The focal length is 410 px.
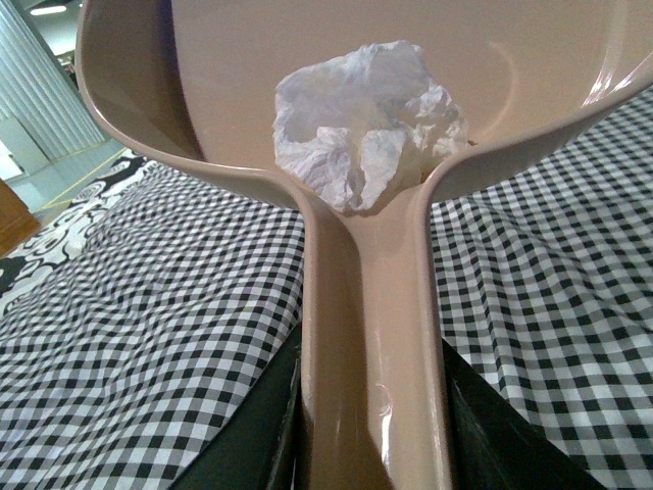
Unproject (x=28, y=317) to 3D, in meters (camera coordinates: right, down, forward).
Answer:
(-0.410, 0.093, 0.555)

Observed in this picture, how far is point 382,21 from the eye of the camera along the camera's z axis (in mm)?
186

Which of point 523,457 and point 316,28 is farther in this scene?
point 316,28

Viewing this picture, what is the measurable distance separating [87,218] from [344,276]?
111.3 cm

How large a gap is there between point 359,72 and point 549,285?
1.175 ft

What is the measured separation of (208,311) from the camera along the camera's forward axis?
0.43m

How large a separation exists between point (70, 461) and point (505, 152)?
41.7 cm

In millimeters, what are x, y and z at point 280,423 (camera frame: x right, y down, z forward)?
(-8, 29, 69)

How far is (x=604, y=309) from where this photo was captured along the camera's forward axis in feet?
1.17

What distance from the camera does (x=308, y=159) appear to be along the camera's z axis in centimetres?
12.5

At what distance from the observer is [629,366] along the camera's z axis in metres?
0.32

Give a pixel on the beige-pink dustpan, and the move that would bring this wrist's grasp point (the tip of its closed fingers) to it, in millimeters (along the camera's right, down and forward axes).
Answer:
(246, 61), offset (-48, -114, 98)

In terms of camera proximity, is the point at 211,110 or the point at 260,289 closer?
the point at 211,110

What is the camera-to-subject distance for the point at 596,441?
28.5 centimetres

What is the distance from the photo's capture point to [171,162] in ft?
0.36

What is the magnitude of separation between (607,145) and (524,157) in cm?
61.8

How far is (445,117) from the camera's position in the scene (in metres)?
0.13

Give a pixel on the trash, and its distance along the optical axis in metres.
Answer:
(362, 116), 0.127 metres

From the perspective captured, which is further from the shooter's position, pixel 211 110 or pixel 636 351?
pixel 636 351
